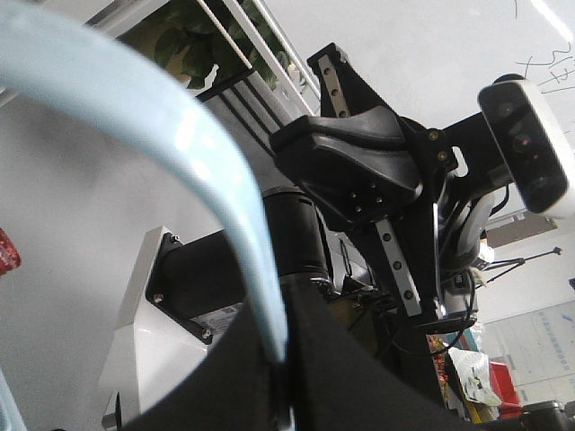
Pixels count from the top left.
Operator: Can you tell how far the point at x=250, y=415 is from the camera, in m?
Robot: 0.061
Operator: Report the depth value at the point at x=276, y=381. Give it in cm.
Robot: 8.5
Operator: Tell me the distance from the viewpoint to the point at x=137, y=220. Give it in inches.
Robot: 57.8
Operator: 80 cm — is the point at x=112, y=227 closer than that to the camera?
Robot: No
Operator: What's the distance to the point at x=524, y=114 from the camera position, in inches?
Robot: 8.8
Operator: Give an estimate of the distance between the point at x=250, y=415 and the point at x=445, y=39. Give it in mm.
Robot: 1027
